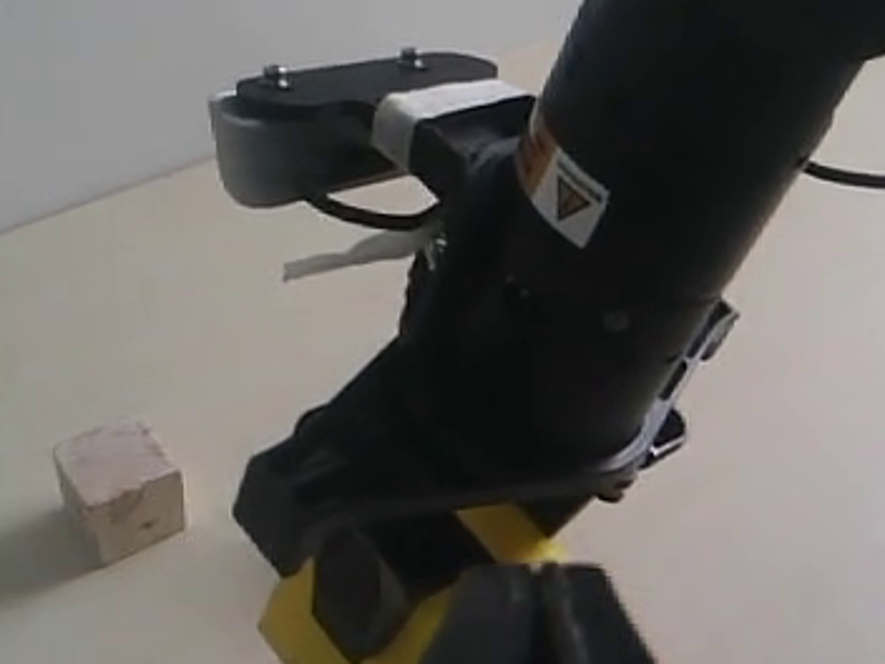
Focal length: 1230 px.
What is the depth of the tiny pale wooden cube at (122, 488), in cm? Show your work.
True size ~ 5.4 cm
Edges: (96, 428), (147, 546)
Apparent size = sqrt((147 - 96)**2 + (546 - 428)**2) = 129 px
Distance = focal length * true size / apparent size = 1230 * 5.4 / 129 = 51.5 cm
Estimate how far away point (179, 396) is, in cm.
60.0
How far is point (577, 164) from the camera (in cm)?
26.9
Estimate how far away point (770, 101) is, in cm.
25.0
